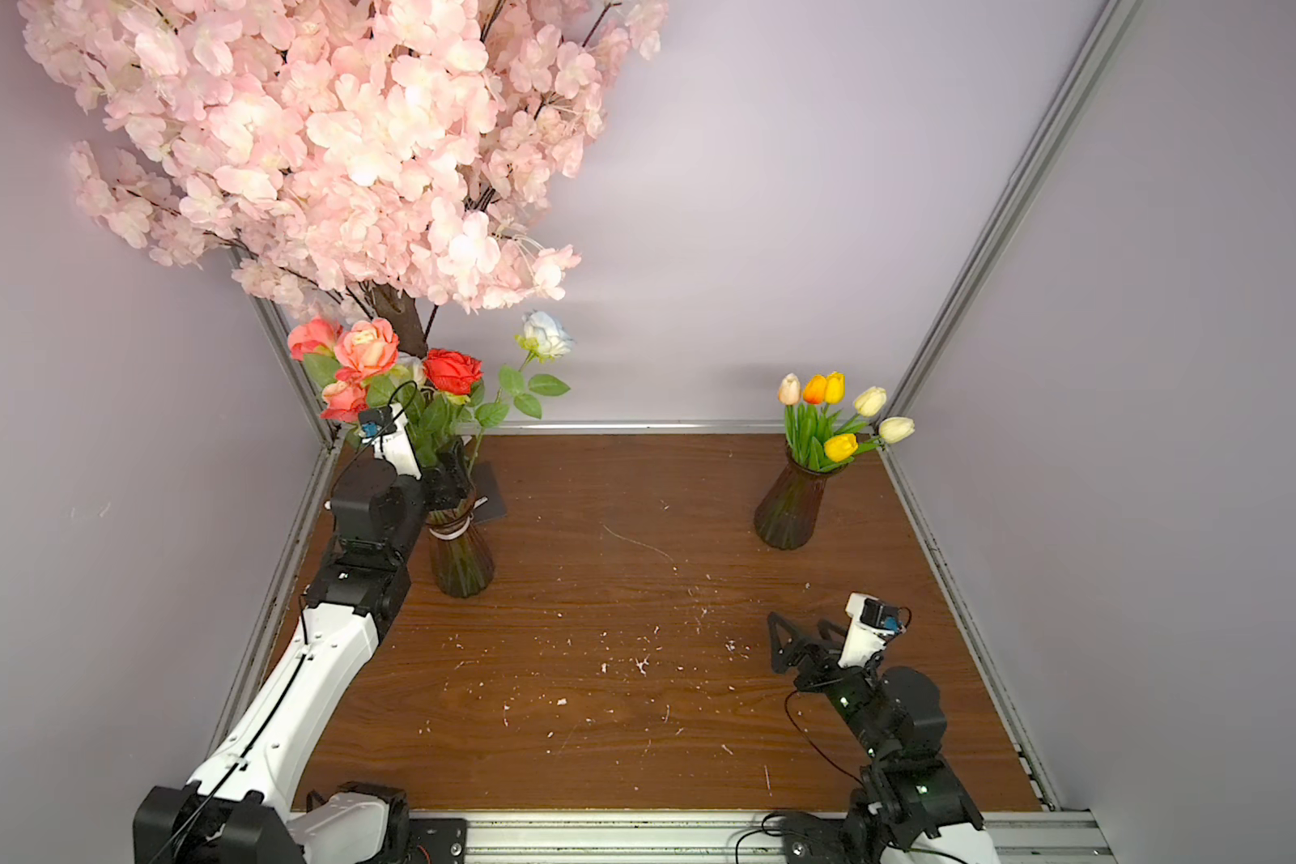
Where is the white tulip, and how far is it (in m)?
(894, 427), 0.831 m
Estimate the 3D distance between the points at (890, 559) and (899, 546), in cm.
3.7
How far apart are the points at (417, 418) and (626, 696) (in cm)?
50.6
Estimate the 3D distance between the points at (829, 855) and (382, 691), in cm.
64.7
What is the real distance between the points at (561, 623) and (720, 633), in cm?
25.7
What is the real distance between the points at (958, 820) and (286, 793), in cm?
61.7
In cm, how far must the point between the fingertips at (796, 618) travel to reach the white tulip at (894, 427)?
30.3
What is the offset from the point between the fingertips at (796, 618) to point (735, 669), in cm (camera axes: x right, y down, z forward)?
-6.0, 9.9, 8.7
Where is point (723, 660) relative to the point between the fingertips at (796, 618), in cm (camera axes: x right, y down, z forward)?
-7.7, 8.8, 9.5
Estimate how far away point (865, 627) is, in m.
0.707
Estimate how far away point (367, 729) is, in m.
0.876
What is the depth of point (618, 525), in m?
1.078
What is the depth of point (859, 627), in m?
0.714
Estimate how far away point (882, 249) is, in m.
1.374
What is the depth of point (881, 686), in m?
0.622
